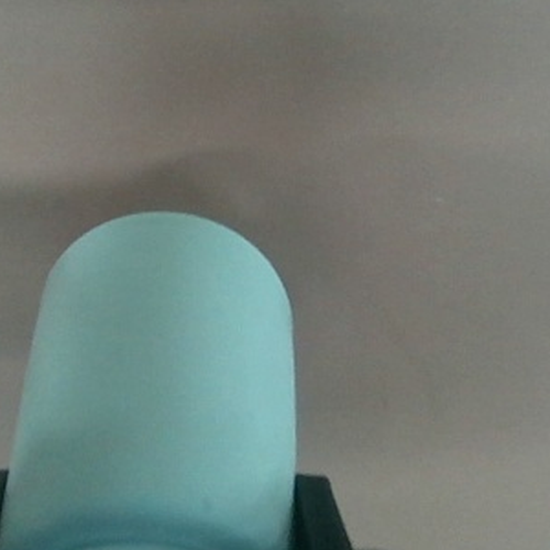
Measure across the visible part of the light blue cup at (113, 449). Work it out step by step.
Actual size ≈ 5.7 cm
Opposite edges: (13, 448), (293, 452)
Size in the image = sqrt((293 - 13)^2 + (452 - 448)^2) = 280 px
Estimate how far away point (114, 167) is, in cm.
24.0
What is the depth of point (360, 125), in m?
0.232
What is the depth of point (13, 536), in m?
0.126
